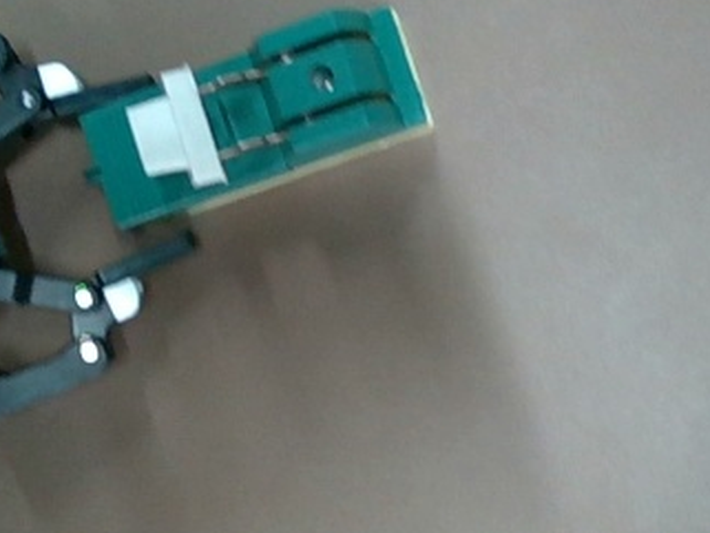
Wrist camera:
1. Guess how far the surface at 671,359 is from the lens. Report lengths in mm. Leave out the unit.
319
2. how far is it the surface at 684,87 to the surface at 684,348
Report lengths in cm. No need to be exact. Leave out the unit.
10
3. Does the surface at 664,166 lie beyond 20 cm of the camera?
yes
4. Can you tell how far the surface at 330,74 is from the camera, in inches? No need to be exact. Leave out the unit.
11
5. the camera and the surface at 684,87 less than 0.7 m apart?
yes
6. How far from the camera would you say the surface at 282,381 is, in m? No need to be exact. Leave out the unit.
0.34
